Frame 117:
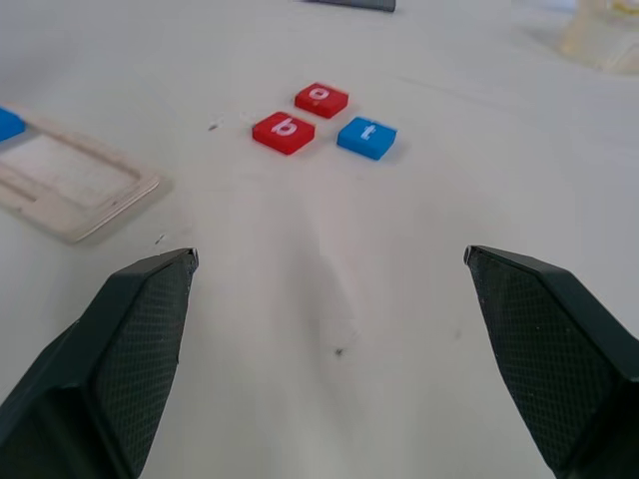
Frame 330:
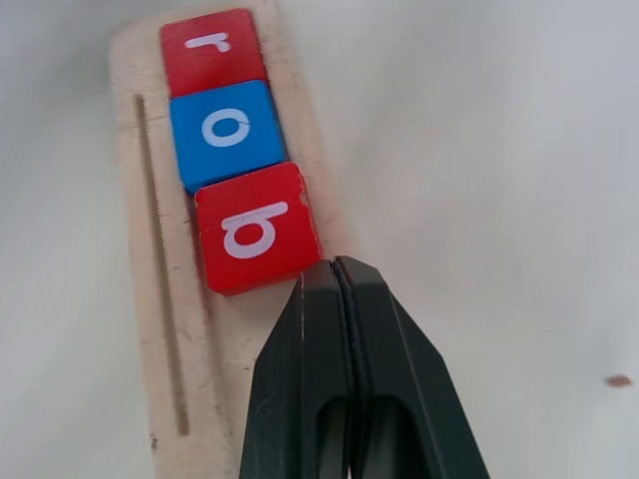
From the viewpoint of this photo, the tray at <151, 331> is 10.7 centimeters away.
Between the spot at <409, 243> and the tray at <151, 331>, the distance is 7.6 centimeters.
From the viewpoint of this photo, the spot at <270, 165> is 11.5 centimeters away.
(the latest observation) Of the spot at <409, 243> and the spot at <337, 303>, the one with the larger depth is the spot at <409, 243>.
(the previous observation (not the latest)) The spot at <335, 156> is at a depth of 26.8 centimeters.
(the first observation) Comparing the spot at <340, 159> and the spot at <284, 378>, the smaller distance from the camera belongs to the spot at <284, 378>.
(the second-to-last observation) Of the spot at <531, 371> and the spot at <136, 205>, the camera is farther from the spot at <136, 205>.
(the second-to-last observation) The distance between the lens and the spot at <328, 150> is 27.3 centimeters.
